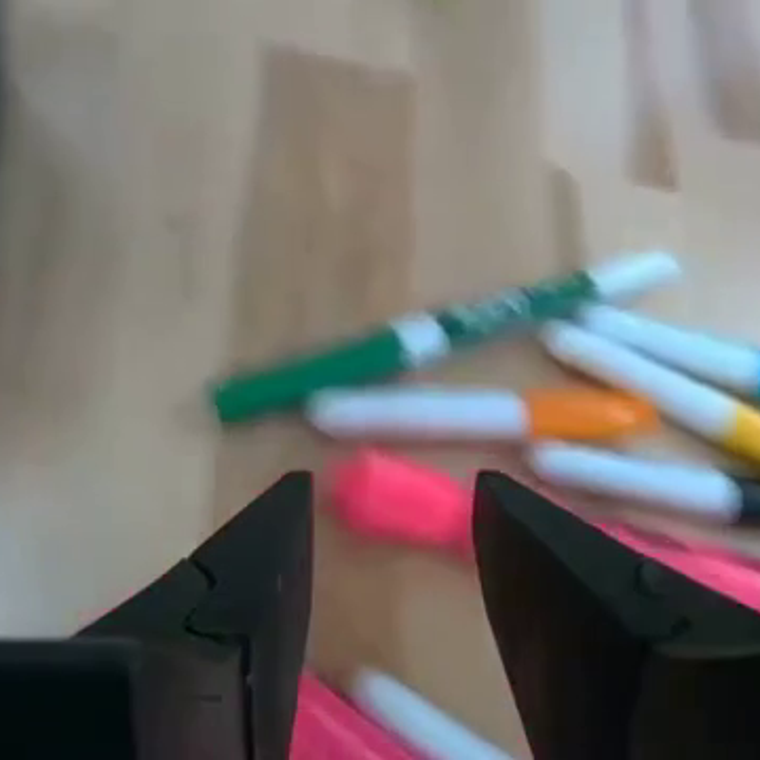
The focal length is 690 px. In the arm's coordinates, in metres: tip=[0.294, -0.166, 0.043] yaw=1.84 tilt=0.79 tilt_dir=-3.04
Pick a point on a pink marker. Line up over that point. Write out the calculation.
Pink marker: at (400, 503)
Spot straight below the gripper: (344, 563)
Offset right in the image ~ 0.009 m
Offset up in the image ~ 0.011 m
Image right, in the arm's axes = (cos(yaw), sin(yaw)) = (cos(1.84), sin(1.84)) = (-0.266, 0.964)
Image up, in the arm's axes = (-sin(yaw), cos(yaw)) = (-0.964, -0.266)
Move = offset right * image right + offset up * image up = 0.009 * (-0.266, 0.964) + 0.011 * (-0.964, -0.266) = (-0.013, 0.006) m
Goal = tip + move = (0.294, -0.166) + (-0.013, 0.006) = (0.281, -0.160) m
Length of the move = sqrt((-0.013)**2 + 0.006**2) = 0.014 m
Lined up before the move (within 0.02 m)? 0.014 < 0.02, so yes
